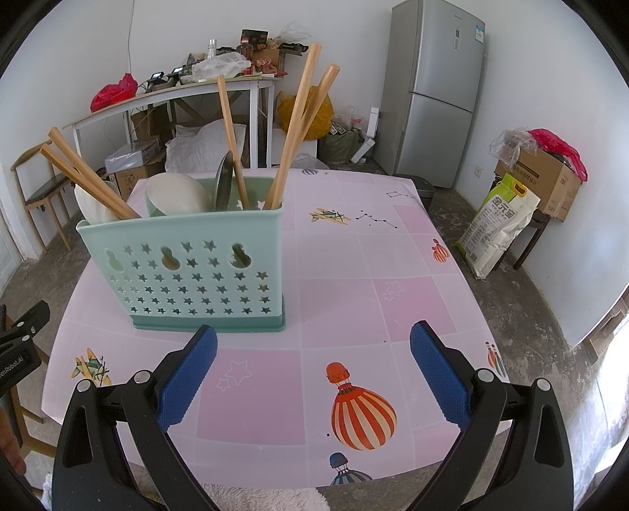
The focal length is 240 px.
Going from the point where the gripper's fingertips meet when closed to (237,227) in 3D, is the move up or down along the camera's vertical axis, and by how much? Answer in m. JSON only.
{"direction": "up", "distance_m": 0.059}

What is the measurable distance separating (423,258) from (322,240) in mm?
163

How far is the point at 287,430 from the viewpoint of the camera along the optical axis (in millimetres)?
170

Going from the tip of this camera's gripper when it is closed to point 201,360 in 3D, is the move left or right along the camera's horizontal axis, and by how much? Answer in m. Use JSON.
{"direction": "left", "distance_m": 0.047}

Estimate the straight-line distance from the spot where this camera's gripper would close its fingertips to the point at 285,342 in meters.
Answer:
0.12

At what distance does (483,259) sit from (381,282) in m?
0.99

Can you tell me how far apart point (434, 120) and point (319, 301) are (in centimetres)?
176.9

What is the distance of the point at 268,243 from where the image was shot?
17.2 cm

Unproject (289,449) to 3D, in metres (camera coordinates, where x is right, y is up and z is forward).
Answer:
(-0.018, -0.158, 0.157)

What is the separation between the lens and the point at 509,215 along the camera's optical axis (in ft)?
2.77

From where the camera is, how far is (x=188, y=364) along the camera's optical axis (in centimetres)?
7.6

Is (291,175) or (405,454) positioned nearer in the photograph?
(405,454)

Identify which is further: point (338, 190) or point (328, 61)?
point (328, 61)

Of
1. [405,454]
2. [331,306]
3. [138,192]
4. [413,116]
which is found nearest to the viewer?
[405,454]

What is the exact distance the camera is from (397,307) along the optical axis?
0.923 feet

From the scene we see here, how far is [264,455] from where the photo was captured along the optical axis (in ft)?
0.49

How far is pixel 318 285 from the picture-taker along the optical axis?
300 millimetres

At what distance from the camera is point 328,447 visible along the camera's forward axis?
0.16 metres

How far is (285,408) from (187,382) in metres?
0.14

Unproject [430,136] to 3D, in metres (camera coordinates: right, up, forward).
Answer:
(0.883, 0.918, 1.479)

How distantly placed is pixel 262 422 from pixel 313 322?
12.1cm

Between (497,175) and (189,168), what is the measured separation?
1.84 m

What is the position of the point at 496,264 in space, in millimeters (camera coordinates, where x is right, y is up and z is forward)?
(1019, -24, 1054)

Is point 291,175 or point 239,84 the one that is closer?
point 291,175

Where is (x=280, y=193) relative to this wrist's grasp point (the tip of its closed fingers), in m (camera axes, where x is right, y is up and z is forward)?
(-0.022, 0.081, 0.027)

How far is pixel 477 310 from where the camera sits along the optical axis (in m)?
0.28

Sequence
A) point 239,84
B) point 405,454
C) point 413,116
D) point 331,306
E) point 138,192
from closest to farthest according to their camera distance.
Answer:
point 405,454 → point 331,306 → point 138,192 → point 239,84 → point 413,116
